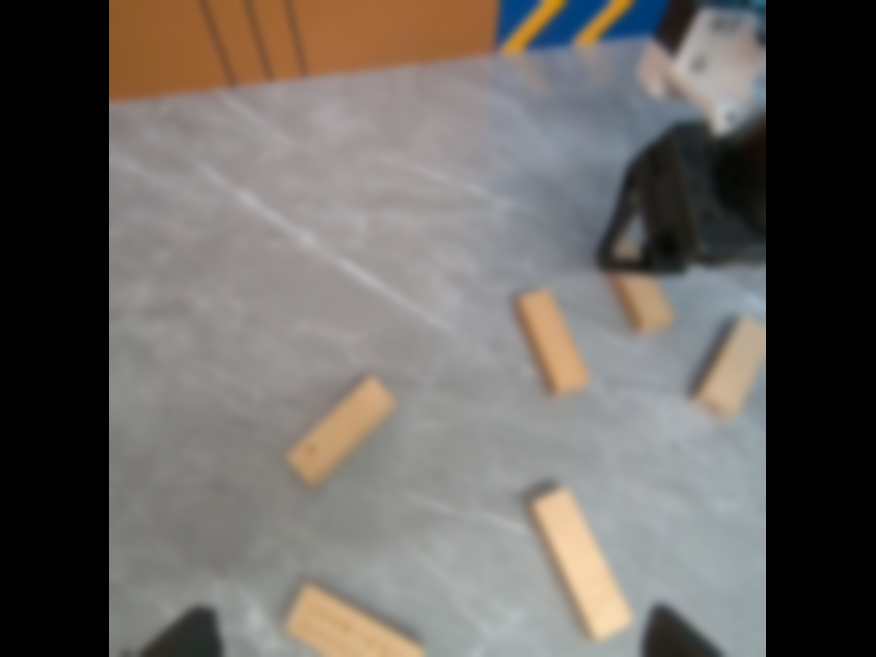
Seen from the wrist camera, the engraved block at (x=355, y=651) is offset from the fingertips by 0.039 m to the left.
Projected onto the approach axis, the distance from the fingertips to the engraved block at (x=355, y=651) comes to 0.090 m.
